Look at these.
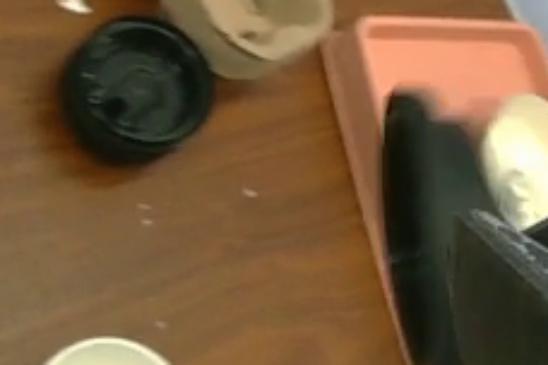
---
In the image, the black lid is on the left.
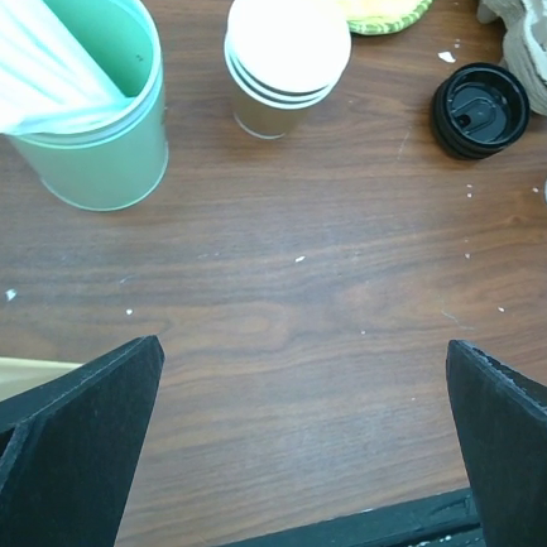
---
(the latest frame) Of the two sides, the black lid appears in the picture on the right.
